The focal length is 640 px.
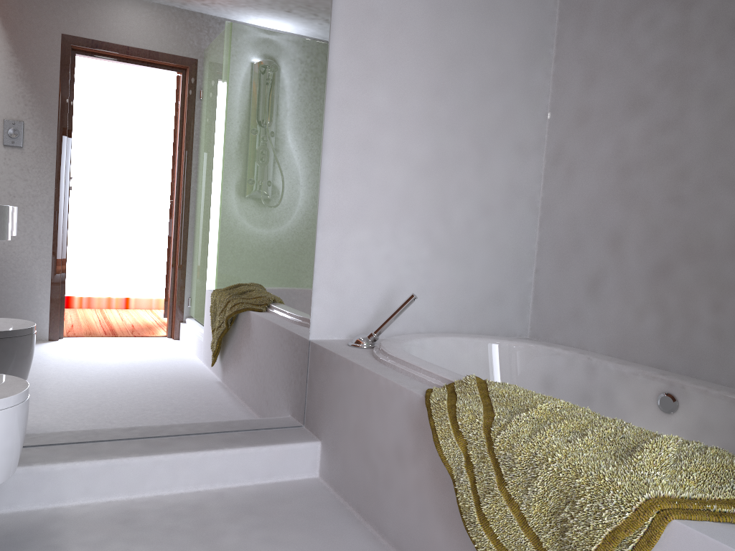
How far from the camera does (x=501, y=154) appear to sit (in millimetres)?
2676

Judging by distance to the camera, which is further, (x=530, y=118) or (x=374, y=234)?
(x=530, y=118)

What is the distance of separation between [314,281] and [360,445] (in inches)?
26.2

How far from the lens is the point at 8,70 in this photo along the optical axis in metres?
1.84

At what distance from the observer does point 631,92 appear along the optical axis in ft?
7.80

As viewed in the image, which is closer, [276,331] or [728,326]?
[728,326]

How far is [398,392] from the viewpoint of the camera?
5.74 ft

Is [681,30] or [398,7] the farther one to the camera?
[398,7]

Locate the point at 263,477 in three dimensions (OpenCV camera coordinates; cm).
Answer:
(-35, 68, 214)

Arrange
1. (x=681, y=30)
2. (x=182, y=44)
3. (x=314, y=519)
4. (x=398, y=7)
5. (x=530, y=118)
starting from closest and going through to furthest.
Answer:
(x=314, y=519), (x=182, y=44), (x=681, y=30), (x=398, y=7), (x=530, y=118)

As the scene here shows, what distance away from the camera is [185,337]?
213 cm

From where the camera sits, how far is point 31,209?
1899mm

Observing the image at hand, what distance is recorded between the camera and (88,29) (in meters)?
1.92

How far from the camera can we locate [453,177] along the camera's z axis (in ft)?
8.47

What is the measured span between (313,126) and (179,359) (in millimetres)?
932

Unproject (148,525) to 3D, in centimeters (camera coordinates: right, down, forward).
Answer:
(-61, 70, 178)

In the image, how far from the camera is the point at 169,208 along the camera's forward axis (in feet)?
6.81

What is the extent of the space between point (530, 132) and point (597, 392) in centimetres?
115

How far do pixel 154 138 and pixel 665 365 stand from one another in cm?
188

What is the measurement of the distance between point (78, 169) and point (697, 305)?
79.7 inches

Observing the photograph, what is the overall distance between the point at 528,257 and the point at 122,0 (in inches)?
72.8

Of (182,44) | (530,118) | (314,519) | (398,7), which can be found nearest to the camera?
(314,519)

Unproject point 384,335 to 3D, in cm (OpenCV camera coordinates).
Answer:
(7, 24, 250)
